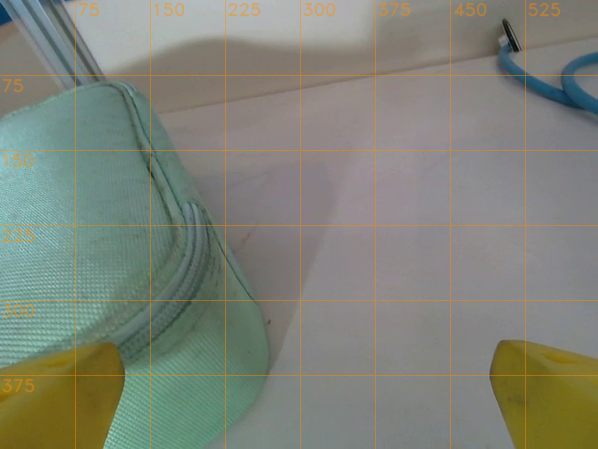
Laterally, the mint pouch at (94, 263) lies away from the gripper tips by 70 mm left.
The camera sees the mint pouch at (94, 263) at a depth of 121 mm.
